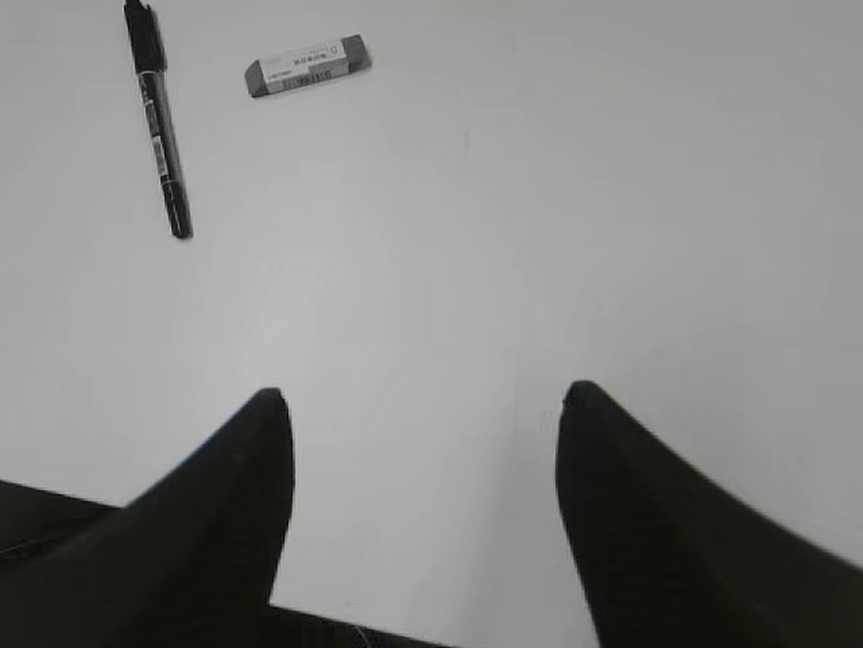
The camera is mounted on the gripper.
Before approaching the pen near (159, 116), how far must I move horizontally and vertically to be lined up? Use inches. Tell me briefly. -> I'd say 5.2 inches to the left and 0.7 inches up.
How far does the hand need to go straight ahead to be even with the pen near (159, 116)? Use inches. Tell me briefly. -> 9.9 inches forward.
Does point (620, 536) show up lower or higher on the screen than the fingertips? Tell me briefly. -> Point (620, 536) is lower in the image.
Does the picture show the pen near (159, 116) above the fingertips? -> Yes.
